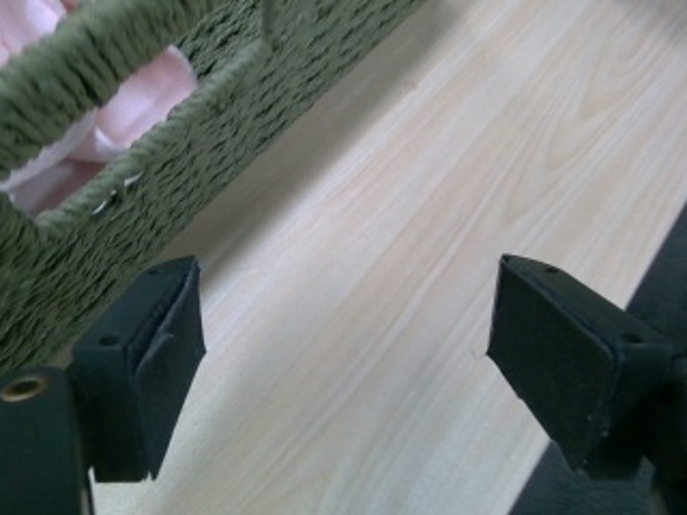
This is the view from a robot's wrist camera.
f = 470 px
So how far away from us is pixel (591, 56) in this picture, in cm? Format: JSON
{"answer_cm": 27.7}
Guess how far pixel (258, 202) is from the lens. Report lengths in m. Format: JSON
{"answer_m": 0.201}
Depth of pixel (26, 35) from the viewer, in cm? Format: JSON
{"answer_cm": 15.4}
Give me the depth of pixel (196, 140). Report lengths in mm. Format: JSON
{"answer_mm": 141}
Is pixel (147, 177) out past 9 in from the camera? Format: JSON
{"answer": false}
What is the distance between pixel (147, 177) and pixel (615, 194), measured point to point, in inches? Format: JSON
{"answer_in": 9.2}
